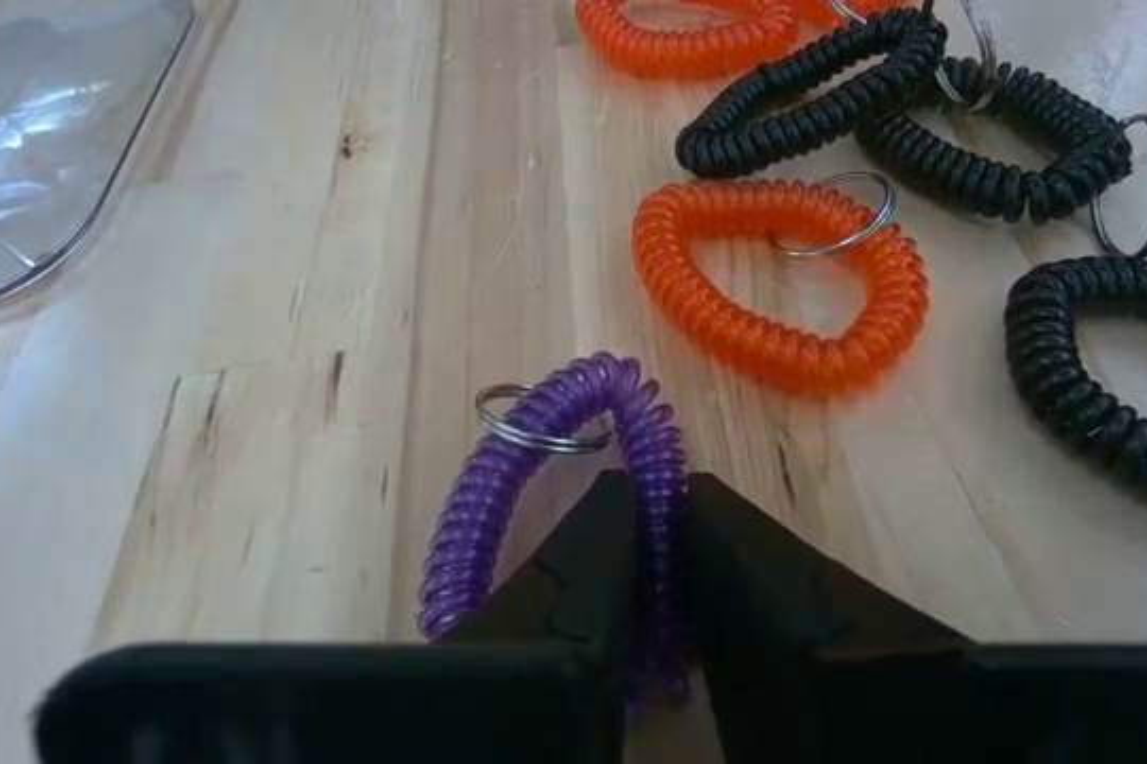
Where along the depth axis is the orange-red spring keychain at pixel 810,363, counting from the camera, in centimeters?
12
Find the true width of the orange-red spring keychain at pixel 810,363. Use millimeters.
51
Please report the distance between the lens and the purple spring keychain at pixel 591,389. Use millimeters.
117
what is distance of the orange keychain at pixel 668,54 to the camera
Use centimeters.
18
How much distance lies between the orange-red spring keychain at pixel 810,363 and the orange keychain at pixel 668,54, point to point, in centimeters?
10
